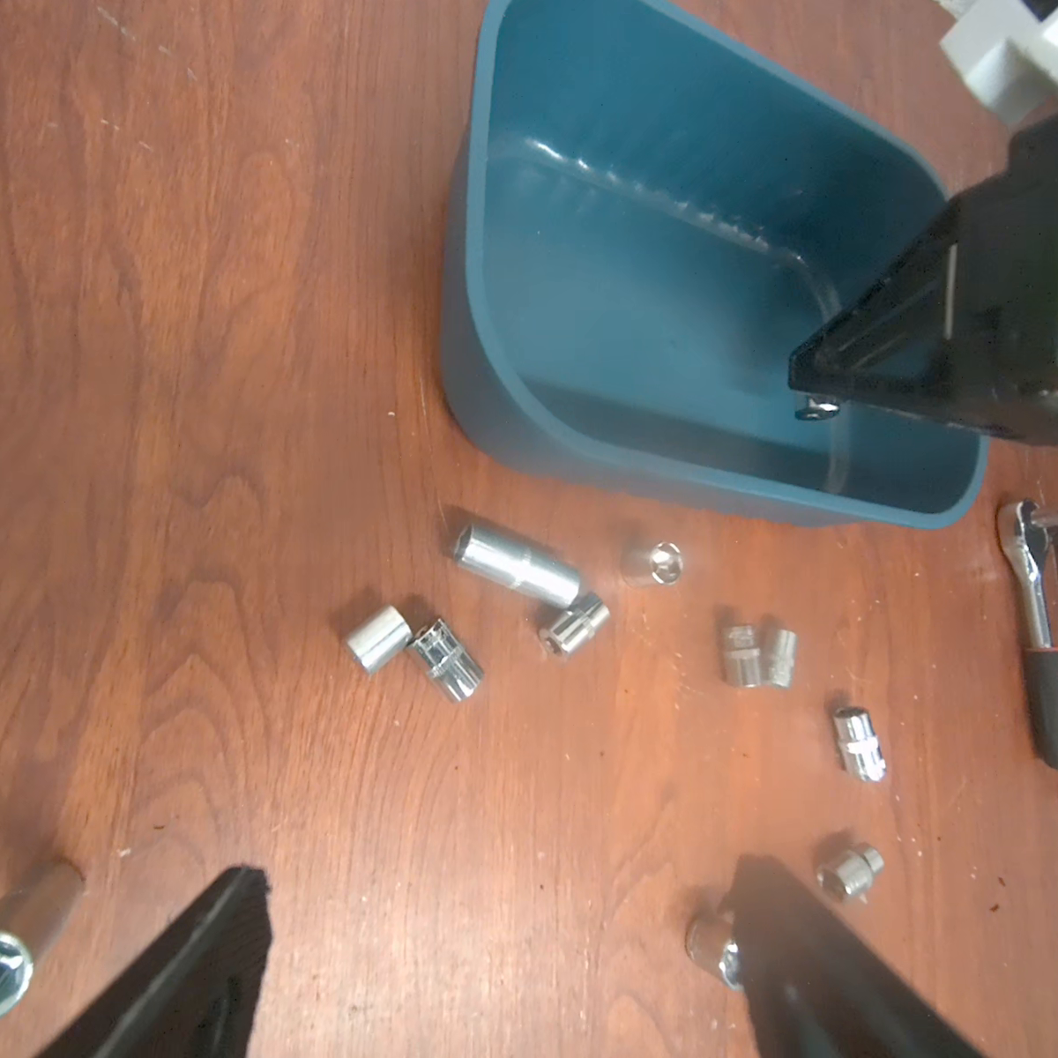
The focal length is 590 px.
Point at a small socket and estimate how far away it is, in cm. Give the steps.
Position in the image: (585, 614)
Edges: (548, 649), (603, 602)
Size in the image = √((603 − 548)² + (649 − 602)²) = 72 px
Physical size ≈ 2.8 cm
Depth = focal length × physical size / size in the image = 590 × 2.8 / 72 = 22.9 cm
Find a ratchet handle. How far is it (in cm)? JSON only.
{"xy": [1044, 659], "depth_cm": 34.9}
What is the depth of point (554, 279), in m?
0.259
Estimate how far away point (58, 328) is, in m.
0.188
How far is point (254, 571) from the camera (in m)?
0.201
